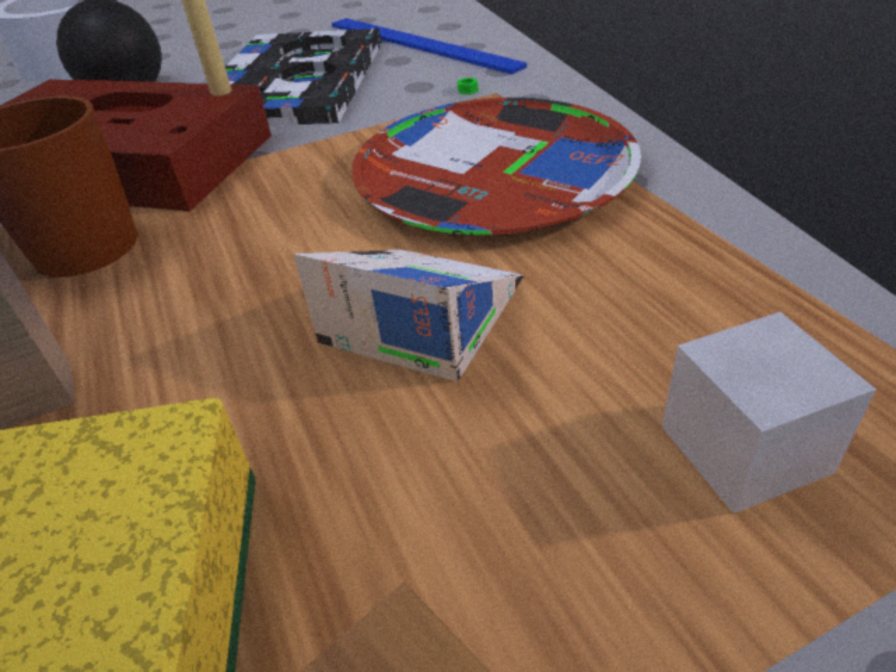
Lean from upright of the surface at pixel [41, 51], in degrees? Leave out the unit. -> 0
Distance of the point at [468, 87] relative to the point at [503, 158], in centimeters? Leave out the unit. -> 10
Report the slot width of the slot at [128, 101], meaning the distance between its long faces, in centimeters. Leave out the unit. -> 3
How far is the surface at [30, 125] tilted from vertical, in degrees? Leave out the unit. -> 3
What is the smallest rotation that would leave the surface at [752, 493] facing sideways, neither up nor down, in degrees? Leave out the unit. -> 0
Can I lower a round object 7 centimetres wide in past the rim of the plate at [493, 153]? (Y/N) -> Y
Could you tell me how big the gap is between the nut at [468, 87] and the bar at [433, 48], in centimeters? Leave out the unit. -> 3
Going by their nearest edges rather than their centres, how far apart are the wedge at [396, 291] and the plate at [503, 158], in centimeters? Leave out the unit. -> 1
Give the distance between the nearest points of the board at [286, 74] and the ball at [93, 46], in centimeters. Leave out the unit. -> 4
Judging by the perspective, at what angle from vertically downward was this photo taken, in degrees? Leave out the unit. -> 49
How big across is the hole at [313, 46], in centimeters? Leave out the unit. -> 5
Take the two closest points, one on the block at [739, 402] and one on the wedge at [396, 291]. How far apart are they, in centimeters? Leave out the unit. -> 7
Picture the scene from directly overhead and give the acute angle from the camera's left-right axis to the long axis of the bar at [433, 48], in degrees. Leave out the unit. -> 46
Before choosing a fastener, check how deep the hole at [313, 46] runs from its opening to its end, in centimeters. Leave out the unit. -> 1
